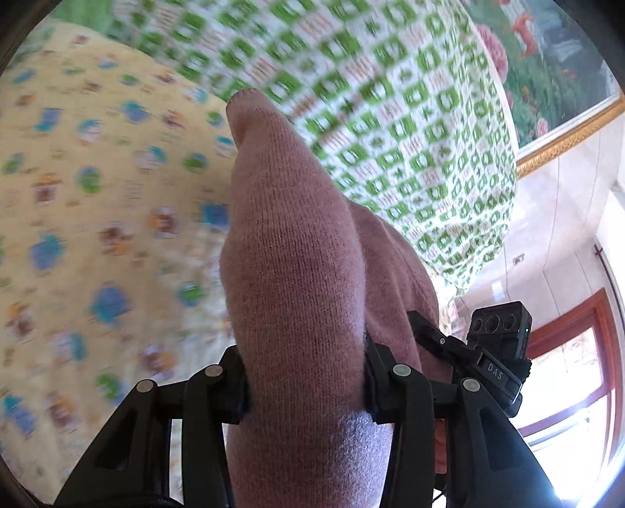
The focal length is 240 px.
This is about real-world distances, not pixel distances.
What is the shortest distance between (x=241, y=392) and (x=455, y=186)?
1.550 ft

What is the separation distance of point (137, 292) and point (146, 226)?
0.060 meters

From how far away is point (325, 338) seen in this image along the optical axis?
83 mm

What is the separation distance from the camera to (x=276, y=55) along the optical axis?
20.2 centimetres

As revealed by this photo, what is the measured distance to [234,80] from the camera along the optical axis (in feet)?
0.749

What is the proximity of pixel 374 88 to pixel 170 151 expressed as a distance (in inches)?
9.88

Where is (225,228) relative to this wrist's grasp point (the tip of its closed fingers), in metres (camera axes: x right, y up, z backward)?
(-0.085, 0.070, -0.108)

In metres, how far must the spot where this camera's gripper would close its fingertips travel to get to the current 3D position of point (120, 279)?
0.158

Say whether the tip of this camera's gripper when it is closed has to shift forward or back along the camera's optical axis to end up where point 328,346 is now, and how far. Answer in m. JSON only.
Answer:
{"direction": "back", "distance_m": 0.048}

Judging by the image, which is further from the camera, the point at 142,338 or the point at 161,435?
the point at 142,338

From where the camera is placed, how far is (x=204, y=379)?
71 millimetres

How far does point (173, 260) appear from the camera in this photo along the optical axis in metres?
0.193

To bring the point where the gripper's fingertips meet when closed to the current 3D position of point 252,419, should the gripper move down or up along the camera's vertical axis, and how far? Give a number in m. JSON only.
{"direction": "down", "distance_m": 0.023}

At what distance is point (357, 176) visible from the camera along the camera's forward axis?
364 millimetres

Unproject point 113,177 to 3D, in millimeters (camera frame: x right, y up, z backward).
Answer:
(-178, 77, -156)

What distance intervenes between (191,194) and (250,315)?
0.183 meters

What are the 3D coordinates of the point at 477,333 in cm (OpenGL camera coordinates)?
(17.6, -7.4, -19.8)

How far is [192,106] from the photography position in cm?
22.6

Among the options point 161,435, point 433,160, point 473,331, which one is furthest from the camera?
point 433,160

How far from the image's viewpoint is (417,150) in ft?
1.048

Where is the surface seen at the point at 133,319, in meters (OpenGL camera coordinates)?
(-0.138, -0.046, -0.150)

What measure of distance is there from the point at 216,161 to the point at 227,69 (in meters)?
0.126

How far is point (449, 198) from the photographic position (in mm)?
404

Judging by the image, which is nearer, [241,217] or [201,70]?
[241,217]

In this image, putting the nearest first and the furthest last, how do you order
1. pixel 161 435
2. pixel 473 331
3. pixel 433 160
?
pixel 161 435, pixel 473 331, pixel 433 160

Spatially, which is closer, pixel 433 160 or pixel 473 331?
pixel 473 331

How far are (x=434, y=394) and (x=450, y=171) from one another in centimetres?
40.1
